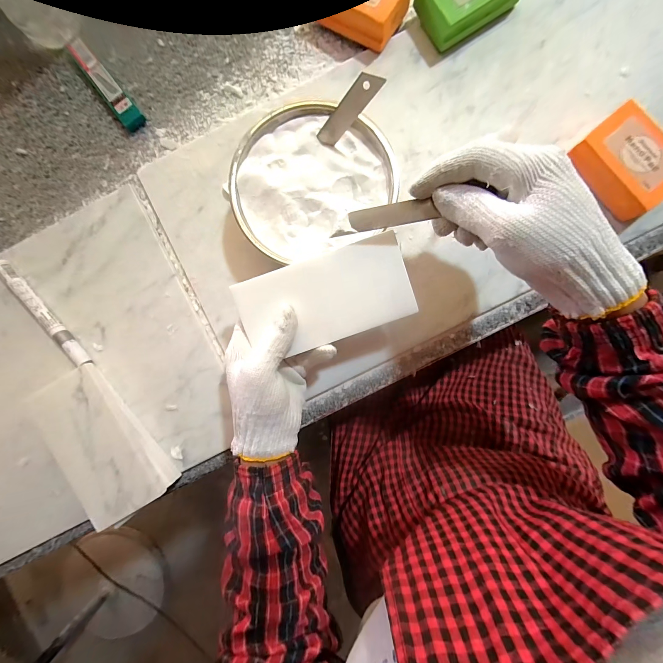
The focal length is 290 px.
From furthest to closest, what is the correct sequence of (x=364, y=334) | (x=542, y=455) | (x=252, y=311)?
(x=542, y=455)
(x=364, y=334)
(x=252, y=311)

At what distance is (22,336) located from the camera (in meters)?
0.31

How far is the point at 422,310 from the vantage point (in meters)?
0.31

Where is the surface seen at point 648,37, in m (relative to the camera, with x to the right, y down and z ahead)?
(0.335, -0.311, 0.309)

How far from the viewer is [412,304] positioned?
0.837ft

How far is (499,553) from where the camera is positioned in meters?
0.20

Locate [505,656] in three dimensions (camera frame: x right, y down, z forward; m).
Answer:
(0.089, 0.167, 0.150)

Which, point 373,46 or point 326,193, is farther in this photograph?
point 373,46

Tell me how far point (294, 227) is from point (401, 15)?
0.26 meters

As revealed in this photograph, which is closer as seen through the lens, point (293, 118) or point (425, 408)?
point (293, 118)

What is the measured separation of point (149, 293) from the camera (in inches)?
12.32

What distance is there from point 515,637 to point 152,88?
557 millimetres

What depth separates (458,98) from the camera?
311mm

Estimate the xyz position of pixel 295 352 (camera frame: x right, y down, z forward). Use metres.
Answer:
(-0.031, 0.019, 0.255)

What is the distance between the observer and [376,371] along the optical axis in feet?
1.04

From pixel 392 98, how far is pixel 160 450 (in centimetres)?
44.3

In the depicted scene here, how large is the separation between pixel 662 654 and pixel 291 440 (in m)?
0.23

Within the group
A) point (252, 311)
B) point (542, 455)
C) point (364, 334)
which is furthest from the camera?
point (542, 455)

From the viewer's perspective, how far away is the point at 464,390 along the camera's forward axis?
463 mm

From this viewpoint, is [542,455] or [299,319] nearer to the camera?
[299,319]

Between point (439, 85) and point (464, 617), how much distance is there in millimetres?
454

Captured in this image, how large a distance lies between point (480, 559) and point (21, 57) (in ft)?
2.18

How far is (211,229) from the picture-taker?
1.031ft
